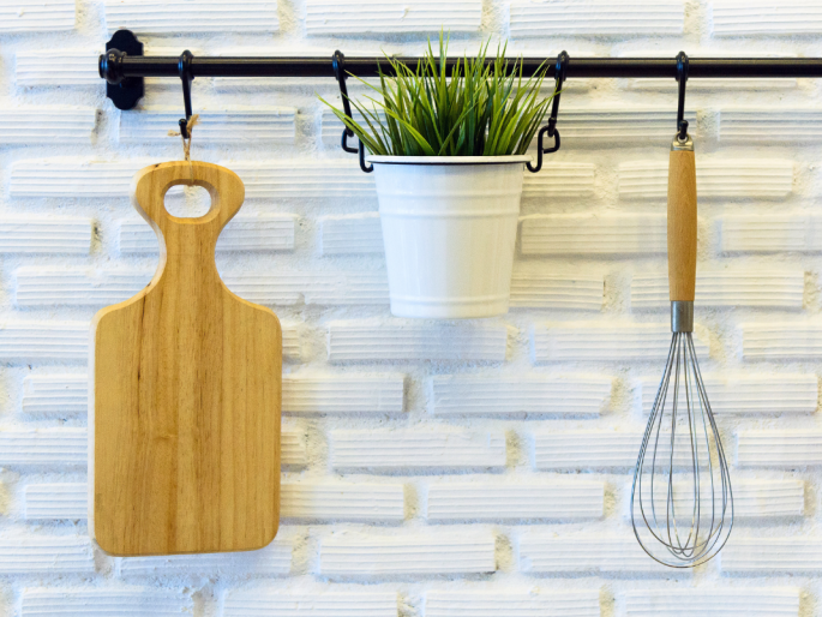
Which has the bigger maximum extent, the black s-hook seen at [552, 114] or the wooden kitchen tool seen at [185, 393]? wooden kitchen tool
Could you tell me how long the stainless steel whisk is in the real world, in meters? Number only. 0.337
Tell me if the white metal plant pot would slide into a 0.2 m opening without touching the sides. Yes
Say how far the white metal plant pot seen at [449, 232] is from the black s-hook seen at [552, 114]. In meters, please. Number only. 0.122
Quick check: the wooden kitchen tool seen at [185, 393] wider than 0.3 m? No
